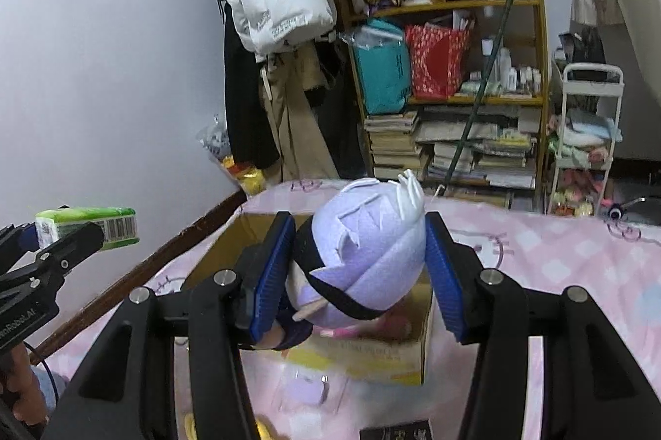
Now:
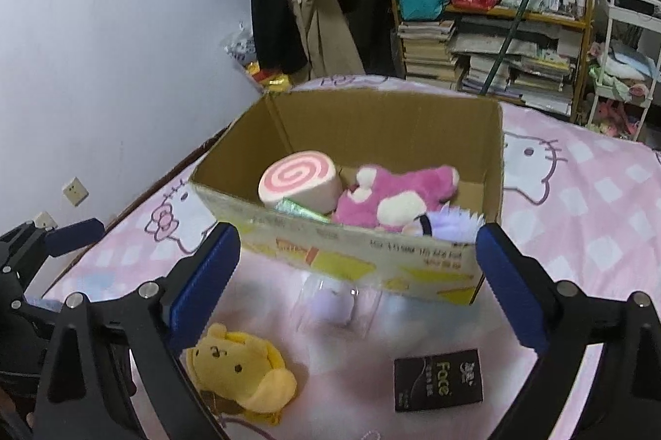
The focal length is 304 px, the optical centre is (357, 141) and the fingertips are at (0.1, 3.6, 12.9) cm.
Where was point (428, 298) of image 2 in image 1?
[385, 382]
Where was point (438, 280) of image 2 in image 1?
[390, 368]
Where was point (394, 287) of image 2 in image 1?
[356, 374]
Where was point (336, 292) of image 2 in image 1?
[309, 379]
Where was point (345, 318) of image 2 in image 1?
[318, 400]
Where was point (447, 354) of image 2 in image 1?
[403, 425]
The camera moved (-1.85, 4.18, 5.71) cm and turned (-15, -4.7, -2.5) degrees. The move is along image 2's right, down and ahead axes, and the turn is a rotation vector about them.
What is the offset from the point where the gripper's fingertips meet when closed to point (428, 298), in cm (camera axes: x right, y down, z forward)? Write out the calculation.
Same point in image 1: (385, 382)
Lens distortion: too large to triangulate
Estimated depth ≈ 22.2 cm
Right of the camera ≈ 5.9 cm
Down from the camera ≈ 13.0 cm
From the fingertips = (right, down, depth) − fingertips = (5.9, 13.0, 22.2) − (0.1, 3.6, 12.9) = (5.8, 9.4, 9.3) cm
Is that point where the fingertips would close? no
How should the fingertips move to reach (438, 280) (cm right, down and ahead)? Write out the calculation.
Same point in image 1: (390, 368)
Lens distortion: too large to triangulate
Estimated depth ≈ 19.2 cm
Right of the camera ≈ 5.7 cm
Down from the camera ≈ 9.8 cm
From the fingertips = (right, down, depth) − fingertips = (5.7, 9.8, 19.2) − (0.1, 3.6, 12.9) = (5.6, 6.2, 6.3) cm
Is that point where the fingertips would close? no
